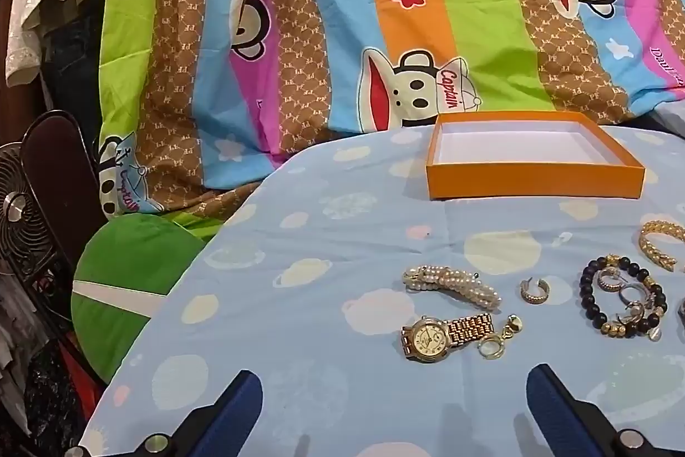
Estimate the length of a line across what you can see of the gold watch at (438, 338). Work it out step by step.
True size ≈ 4.5 cm
Edges: (401, 340), (485, 336)
Size in the image = √((485 − 401)² + (340 − 336)²) = 84 px
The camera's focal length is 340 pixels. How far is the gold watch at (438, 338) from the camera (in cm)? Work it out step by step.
Distance from the camera = focal length × true size / size in the image = 340 × 4.5 / 84 = 18.2 cm
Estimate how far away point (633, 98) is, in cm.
43.0
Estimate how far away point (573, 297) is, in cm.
18.4
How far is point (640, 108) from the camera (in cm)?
42.8
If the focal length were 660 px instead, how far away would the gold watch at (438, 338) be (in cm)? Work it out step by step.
Distance from the camera = focal length × true size / size in the image = 660 × 4.5 / 84 = 35.4 cm
